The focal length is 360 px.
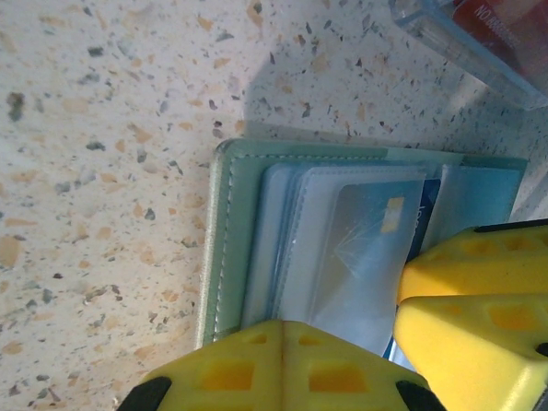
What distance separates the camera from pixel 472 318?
89 mm

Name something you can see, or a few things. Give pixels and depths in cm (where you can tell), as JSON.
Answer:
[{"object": "red cards", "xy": [526, 26], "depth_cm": 10.1}, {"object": "clear tray", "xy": [443, 30]}]

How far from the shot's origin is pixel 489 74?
12.7cm

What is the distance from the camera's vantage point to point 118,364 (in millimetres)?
81

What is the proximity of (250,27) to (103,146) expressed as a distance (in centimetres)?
3.8

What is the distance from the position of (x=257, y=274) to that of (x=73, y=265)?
38mm

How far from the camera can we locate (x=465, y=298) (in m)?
0.097

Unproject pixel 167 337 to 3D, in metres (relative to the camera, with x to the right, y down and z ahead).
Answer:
(-0.026, 0.032, 0.086)

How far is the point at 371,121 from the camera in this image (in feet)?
0.337

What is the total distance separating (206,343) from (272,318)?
1.7 centimetres

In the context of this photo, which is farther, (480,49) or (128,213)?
(480,49)

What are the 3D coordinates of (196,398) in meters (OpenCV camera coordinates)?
(-0.013, 0.032, 0.059)

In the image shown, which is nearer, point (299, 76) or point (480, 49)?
point (299, 76)

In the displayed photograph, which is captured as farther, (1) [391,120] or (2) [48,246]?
(1) [391,120]

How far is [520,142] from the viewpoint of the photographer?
165 millimetres

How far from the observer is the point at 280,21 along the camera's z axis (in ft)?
0.253

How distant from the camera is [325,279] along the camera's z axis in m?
0.097

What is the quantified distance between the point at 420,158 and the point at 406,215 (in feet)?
0.068
